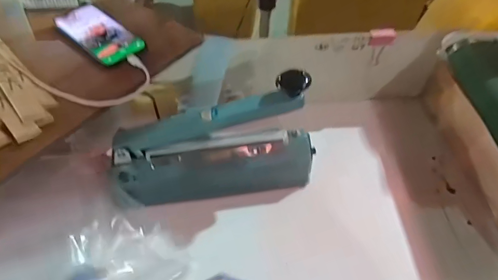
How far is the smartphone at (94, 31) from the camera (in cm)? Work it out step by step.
Opposite edges: (54, 20), (145, 47)
Physical size across the view ~ 15.3 cm
Size in the image = sqrt((145 - 54)**2 + (47 - 20)**2) = 95 px
Focal length ~ 370 px
Depth = focal length * physical size / size in the image = 370 * 15.3 / 95 = 59.6 cm
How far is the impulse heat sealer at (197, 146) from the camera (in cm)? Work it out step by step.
Opposite edges: (111, 162), (309, 135)
Physical size across the view ~ 28.5 cm
Size in the image = sqrt((309 - 111)**2 + (162 - 135)**2) = 200 px
Depth = focal length * physical size / size in the image = 370 * 28.5 / 200 = 52.7 cm
